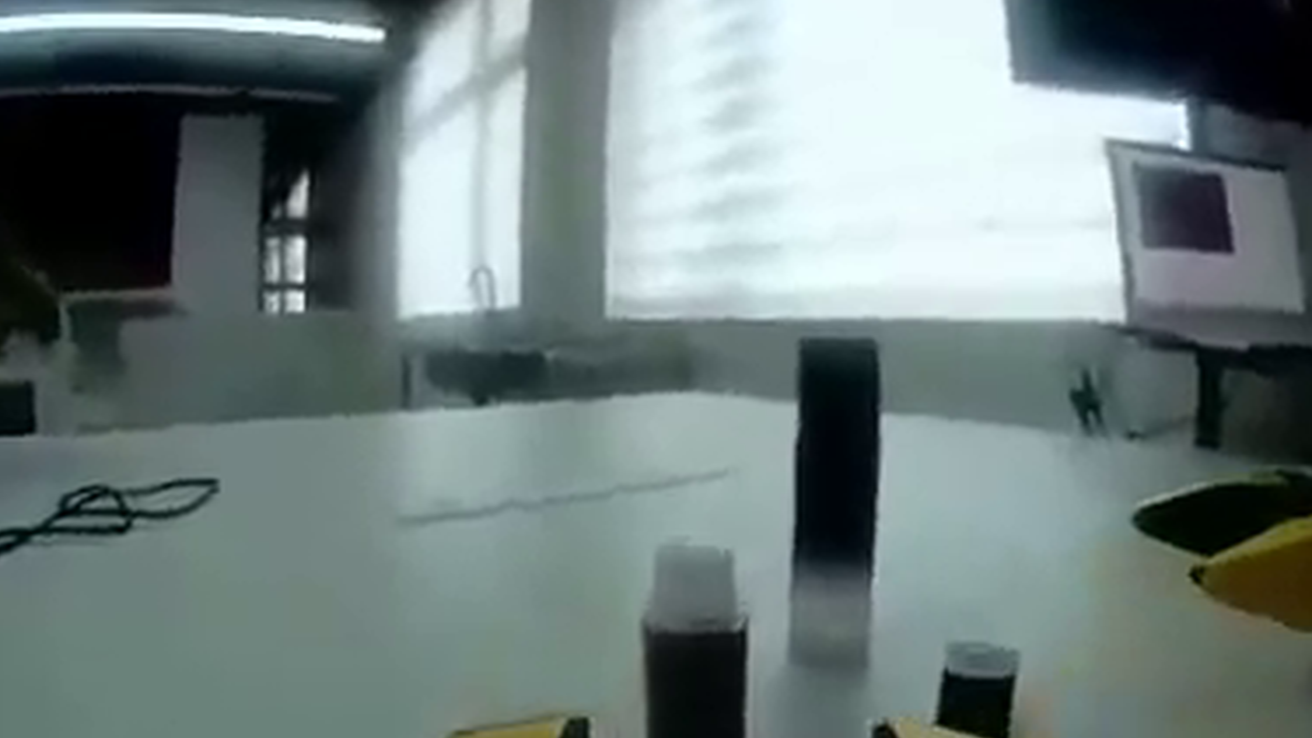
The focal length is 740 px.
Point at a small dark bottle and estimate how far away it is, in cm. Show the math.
Position in the image: (694, 627)
Edges: (645, 687), (743, 687)
Apparent size = 743 − 645 = 98 px
Actual size ≈ 2.3 cm
Distance from the camera = focal length × actual size ÷ apparent size = 740 × 2.3 ÷ 98 = 17.4 cm
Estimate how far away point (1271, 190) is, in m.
0.820
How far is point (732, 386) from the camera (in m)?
1.954
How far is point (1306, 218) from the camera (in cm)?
81.5
